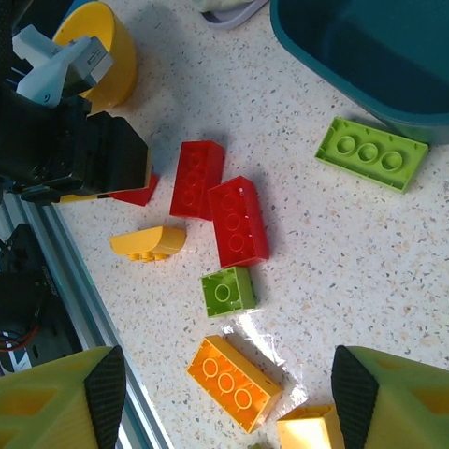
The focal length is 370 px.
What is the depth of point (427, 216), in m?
0.22
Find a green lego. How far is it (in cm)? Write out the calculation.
Pixel: (384, 158)
Opposite edges: (326, 134), (416, 169)
Size in the image = sqrt((416 - 326)**2 + (169 - 134)**2) = 97 px
True size ~ 6.4 cm
Depth = focal length * true size / size in the image = 370 * 6.4 / 97 = 24.4 cm
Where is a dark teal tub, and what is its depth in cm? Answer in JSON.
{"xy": [432, 65], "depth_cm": 23.0}
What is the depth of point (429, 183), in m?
0.22
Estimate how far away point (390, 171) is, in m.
0.23
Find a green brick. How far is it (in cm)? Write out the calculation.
Pixel: (226, 287)
Opposite edges: (205, 296), (250, 286)
Size in the image = sqrt((250 - 205)**2 + (296 - 286)**2) = 46 px
True size ~ 3.5 cm
Depth = focal length * true size / size in the image = 370 * 3.5 / 46 = 28.2 cm
